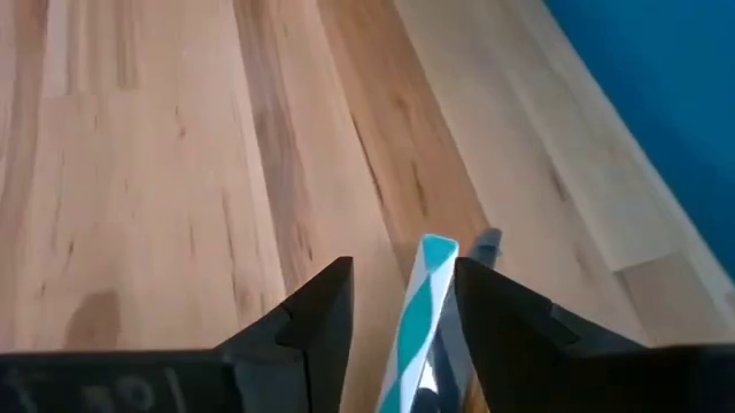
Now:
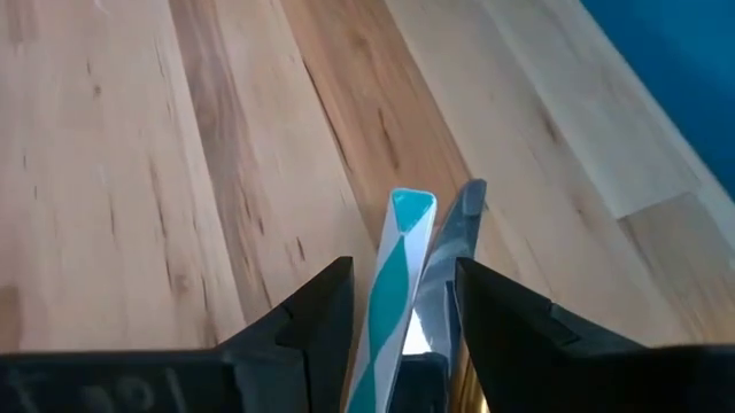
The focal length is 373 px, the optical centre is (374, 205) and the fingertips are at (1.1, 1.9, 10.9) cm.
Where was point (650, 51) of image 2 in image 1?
[648, 122]
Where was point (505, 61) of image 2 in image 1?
[523, 124]
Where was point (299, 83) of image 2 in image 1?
[347, 135]
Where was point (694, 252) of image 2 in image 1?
[680, 306]
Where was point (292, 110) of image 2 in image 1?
[341, 159]
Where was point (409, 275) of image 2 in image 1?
[433, 309]
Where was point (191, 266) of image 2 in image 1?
[252, 284]
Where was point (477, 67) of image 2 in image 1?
[498, 129]
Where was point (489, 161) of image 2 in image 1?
[506, 212]
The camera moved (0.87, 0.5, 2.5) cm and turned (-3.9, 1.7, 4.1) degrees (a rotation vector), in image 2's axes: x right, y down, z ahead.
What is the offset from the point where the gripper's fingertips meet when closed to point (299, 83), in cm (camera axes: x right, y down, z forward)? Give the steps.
Match in image 1: (347, 135)
Lens distortion: small
Without the rotation = (347, 135) rotated by (3.9, -1.7, -4.1) degrees = (329, 111)
Shift in x = 329 - 299 = 30 px
Pixels from centre = 329 - 374 = -45 px
Depth = (focal length * move right - pixels from centre * move ahead) / shift = (373 * 0.87 - (-45) * 2.5) / 30 = (324.51 - (-112.5)) / 30 = 437.01 / 30 = 14.6 cm
Right of the camera = (x - centre x) * depth / focal length = (299 - 374) * 14.6 / 373 = -2.9 cm
Down from the camera = (y - centre y) * depth / focal length = (83 - 205) * 14.6 / 373 = -4.8 cm
From the fingertips = (right, down, depth) - fingertips = (-2.9, -4.8, 14.6) - (1.1, 1.9, 10.9) = (-4.0, -6.7, 3.7) cm
Between the fingers? no
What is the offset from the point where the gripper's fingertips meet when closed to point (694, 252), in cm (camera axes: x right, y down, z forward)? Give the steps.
Match in image 1: (680, 306)
Lens distortion: small
Without the rotation = (680, 306) rotated by (3.9, -1.7, -4.1) degrees = (663, 256)
Shift in x = 663 - 694 = -31 px
Pixels from centre = 663 - 374 = 289 px
Depth = (focal length * move right - pixels from centre * move ahead) / shift = (373 * 0.87 - 289 * 2.5) / (-31) = (324.51 - 722.5) / (-31) = -397.99 / (-31) = 12.8 cm
Right of the camera = (x - centre x) * depth / focal length = (694 - 374) * 12.8 / 373 = 11.0 cm
Down from the camera = (y - centre y) * depth / focal length = (252 - 205) * 12.8 / 373 = 1.6 cm
From the fingertips = (right, down, depth) - fingertips = (11.0, 1.6, 12.8) - (1.1, 1.9, 10.9) = (9.9, -0.3, 1.9) cm
Between the fingers? no
